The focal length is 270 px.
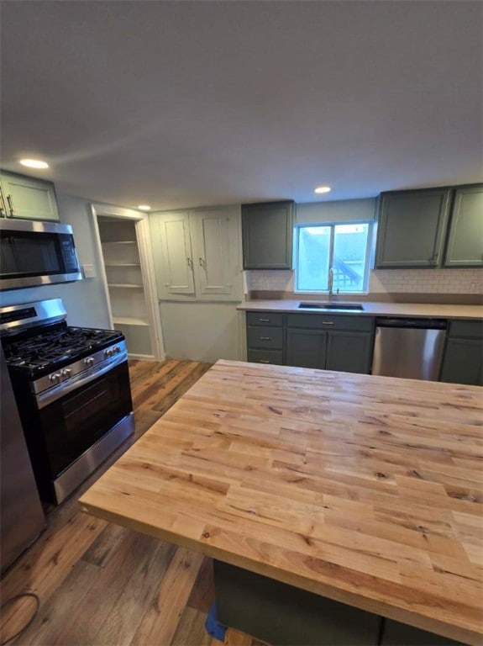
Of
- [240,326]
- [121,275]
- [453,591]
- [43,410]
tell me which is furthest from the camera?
[121,275]

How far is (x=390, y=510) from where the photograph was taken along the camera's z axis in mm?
677

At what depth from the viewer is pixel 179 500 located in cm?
71

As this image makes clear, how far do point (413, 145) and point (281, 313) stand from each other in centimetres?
184

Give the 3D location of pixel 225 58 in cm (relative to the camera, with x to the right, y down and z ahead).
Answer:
(-5, -80, 80)

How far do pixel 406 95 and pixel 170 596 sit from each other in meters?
2.34

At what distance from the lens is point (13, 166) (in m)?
1.64

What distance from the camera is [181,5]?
0.63 m

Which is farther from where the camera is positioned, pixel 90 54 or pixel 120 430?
pixel 120 430

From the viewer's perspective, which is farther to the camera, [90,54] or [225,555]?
[90,54]

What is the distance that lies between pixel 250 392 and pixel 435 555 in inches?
30.9

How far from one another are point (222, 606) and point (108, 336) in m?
1.71

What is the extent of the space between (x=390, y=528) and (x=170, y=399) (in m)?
2.57

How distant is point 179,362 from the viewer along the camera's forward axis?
386cm

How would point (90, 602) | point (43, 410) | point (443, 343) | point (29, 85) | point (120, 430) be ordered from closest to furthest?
point (29, 85) → point (90, 602) → point (43, 410) → point (120, 430) → point (443, 343)

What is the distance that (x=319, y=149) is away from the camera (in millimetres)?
1505

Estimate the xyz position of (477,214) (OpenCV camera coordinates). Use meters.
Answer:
(2.21, -1.01, 2.50)

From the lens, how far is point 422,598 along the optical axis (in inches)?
19.8

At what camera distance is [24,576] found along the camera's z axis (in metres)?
1.32

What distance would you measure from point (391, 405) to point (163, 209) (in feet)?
10.6

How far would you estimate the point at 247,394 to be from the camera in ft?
4.02

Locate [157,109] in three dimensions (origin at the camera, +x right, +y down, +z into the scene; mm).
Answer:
(-336, -852, 1066)
